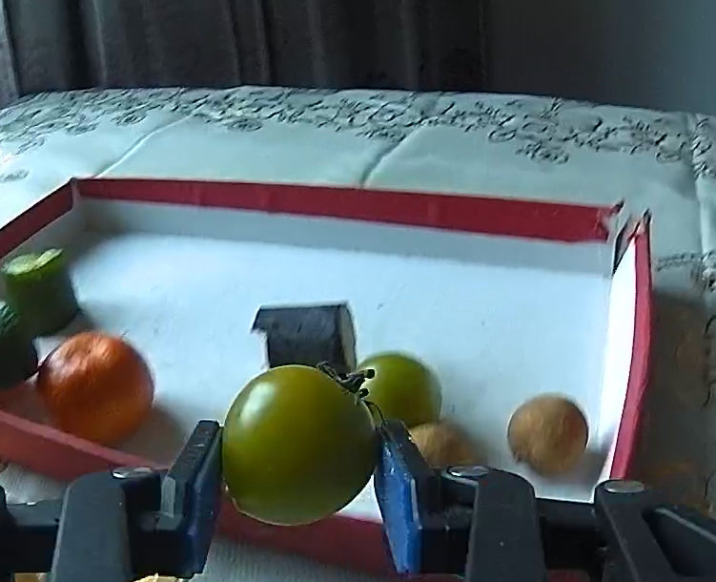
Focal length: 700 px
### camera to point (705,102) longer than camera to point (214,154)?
yes

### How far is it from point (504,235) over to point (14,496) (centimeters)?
24.3 centimeters

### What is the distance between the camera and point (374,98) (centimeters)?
59.5 centimeters

